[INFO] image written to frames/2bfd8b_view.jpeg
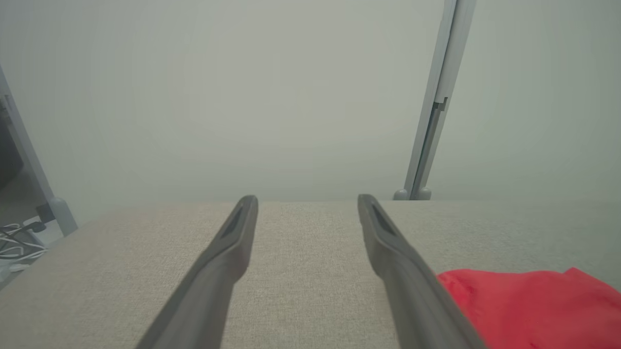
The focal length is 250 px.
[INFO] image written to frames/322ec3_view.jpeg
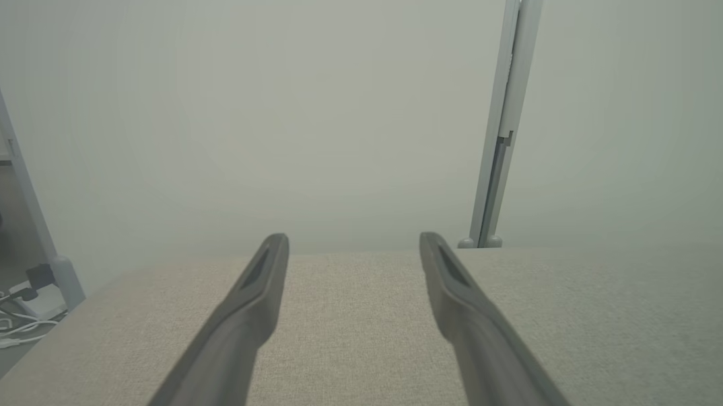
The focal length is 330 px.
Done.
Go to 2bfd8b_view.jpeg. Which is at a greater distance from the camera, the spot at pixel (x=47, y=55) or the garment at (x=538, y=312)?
spot at pixel (x=47, y=55)
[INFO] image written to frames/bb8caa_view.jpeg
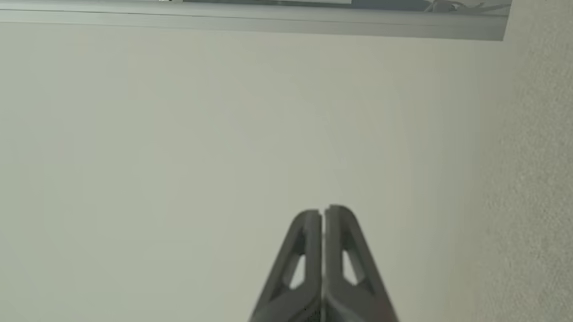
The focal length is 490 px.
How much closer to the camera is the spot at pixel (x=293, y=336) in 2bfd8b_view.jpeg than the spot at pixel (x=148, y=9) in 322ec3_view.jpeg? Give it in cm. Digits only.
37.8
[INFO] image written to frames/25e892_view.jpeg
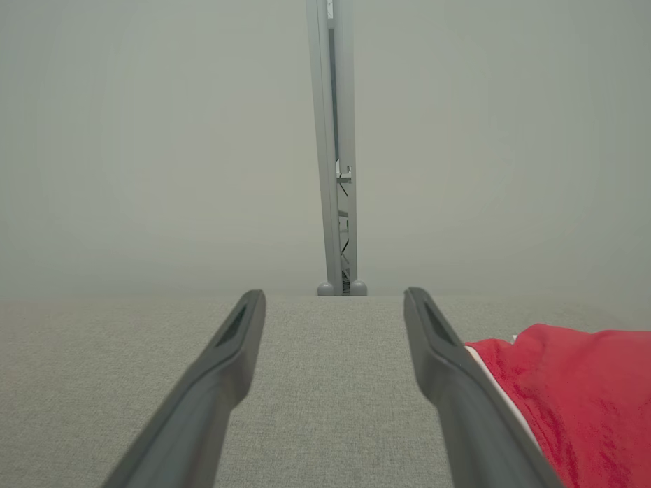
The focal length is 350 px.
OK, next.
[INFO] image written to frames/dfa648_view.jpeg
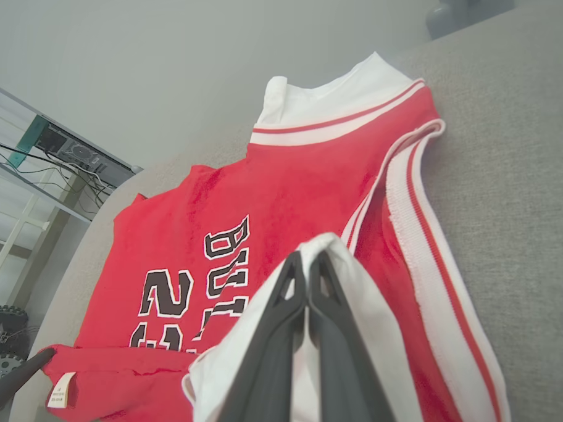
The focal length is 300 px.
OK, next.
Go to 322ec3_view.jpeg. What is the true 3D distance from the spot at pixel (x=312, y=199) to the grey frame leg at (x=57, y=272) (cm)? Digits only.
60.5
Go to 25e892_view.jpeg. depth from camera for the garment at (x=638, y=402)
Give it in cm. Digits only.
21.4
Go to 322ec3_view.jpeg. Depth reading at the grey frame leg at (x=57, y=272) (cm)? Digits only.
70.9
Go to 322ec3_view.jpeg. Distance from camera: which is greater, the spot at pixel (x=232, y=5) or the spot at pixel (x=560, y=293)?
spot at pixel (x=232, y=5)
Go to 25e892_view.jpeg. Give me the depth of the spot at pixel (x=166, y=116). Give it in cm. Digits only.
71.0
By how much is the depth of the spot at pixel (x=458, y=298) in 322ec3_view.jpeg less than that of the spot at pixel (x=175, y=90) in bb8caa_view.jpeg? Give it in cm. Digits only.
74.4
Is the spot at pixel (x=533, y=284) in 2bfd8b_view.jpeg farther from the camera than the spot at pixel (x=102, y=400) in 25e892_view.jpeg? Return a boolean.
False
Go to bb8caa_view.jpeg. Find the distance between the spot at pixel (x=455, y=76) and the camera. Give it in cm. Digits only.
75.4
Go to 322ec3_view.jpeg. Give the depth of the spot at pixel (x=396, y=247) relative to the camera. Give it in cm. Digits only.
81.0
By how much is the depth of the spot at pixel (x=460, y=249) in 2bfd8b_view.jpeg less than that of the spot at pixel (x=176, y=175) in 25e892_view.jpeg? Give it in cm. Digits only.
43.6
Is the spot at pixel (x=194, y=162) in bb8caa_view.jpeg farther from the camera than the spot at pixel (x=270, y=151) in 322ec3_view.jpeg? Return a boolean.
True
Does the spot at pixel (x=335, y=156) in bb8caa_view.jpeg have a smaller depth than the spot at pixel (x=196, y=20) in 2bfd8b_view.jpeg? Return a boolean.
False
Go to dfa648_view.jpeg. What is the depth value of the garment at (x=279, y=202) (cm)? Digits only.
21.4
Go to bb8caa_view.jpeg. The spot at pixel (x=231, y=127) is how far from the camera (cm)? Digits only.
84.5
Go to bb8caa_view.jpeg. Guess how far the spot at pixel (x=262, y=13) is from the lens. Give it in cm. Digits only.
75.7
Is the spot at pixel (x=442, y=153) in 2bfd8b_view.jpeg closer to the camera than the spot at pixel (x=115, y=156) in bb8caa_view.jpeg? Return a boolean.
True
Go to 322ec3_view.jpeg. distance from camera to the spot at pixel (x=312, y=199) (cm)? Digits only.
74.8
